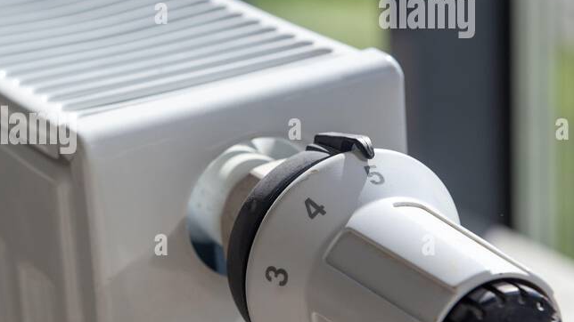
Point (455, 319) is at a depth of 45 cm.
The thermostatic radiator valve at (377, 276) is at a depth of 47 cm.
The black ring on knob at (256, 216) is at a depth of 49 cm.
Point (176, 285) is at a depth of 51 cm.
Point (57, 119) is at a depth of 51 cm.
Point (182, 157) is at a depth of 51 cm.
